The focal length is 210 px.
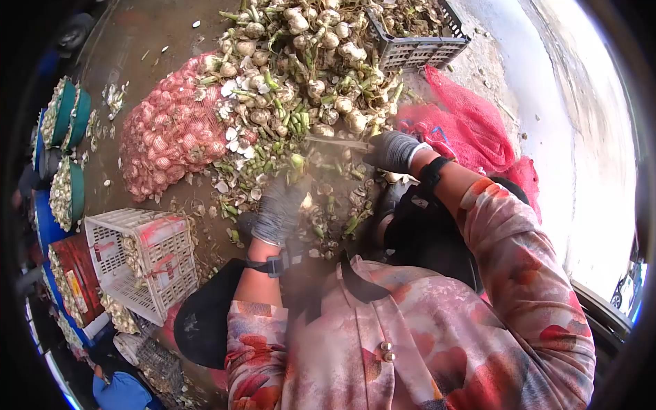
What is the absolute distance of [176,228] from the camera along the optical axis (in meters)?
0.614

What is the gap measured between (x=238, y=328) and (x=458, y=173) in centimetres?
40.9

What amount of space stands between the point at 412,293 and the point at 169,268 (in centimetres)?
74.8

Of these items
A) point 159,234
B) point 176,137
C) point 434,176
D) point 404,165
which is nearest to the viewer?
point 434,176

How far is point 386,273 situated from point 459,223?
140 mm

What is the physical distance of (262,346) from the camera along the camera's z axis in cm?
25.4

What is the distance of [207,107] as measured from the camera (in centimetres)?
50.4

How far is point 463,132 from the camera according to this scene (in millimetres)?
582

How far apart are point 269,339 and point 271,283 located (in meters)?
0.093

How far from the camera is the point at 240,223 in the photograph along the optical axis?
65.2 centimetres

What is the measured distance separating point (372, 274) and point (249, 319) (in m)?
0.203

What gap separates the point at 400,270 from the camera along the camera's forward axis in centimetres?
31.2

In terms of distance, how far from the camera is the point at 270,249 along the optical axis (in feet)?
1.070

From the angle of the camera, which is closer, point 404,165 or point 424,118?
point 404,165

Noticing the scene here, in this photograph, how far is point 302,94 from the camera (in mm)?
551

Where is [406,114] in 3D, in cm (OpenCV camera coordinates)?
(24.3, -28.1, 58.2)

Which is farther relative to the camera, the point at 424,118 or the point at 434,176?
the point at 424,118

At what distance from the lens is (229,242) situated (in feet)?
2.270

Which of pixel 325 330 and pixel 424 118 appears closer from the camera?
pixel 325 330

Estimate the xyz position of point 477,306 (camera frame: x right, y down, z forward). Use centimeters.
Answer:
(15.7, 10.6, 16.2)

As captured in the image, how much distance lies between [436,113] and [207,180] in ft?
2.584

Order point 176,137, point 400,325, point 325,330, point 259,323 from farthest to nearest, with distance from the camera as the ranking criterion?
point 176,137 → point 259,323 → point 325,330 → point 400,325

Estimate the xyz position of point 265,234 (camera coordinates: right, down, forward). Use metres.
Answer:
(-0.098, 0.046, 0.324)
